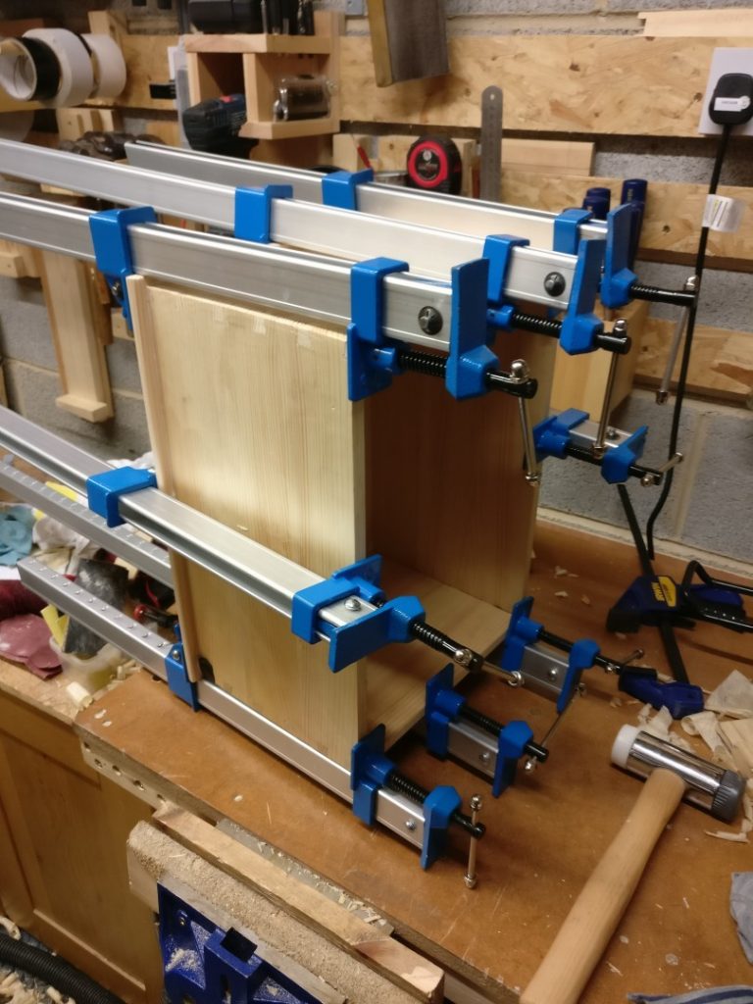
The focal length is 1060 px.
Prompt: Which has the larger distance to the camera, the metal ruler at column 491, row 144 or the aluminum clamp bar at column 367, row 195?
Response: metal ruler

Prompt: Can you tell whether the metal ruler at column 491, row 144 is broader than 0.014 meters? Return a boolean.
Response: true

Prompt: What depth does the camera see the white tape roll at column 68, row 66 at? In m, please. No need to be exact.
Response: 1.5

